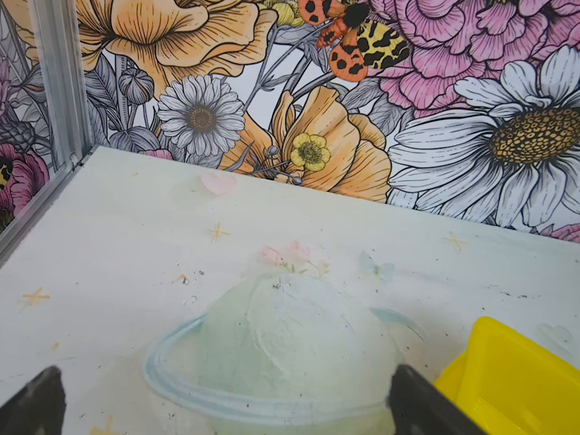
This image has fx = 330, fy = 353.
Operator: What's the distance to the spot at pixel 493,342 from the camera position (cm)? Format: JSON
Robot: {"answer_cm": 30}
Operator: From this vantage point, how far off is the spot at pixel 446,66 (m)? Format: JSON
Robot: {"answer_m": 0.43}
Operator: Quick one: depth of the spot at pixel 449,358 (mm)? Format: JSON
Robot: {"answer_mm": 352}
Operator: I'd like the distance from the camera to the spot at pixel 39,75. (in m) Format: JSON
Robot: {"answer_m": 0.35}
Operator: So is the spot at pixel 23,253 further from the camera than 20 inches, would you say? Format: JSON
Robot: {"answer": false}
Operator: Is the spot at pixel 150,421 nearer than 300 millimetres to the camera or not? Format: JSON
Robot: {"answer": true}
